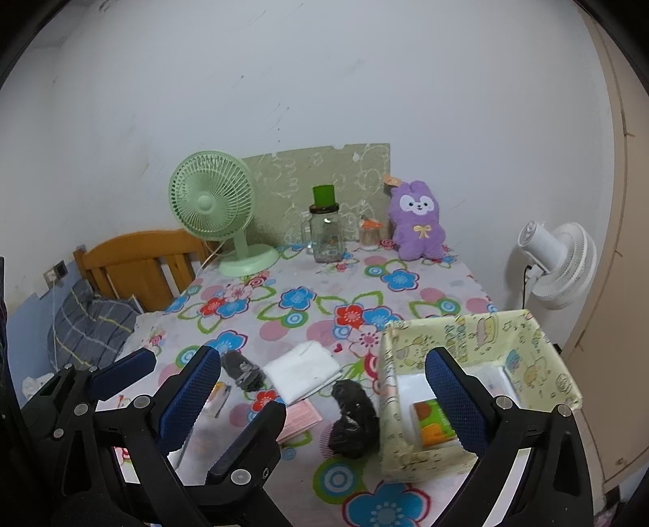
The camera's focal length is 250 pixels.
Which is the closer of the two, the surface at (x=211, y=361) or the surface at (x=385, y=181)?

surface at (x=211, y=361)

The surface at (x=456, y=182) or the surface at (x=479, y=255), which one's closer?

surface at (x=456, y=182)

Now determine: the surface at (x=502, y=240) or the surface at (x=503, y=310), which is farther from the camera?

surface at (x=503, y=310)

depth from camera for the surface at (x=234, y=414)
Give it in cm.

28.0

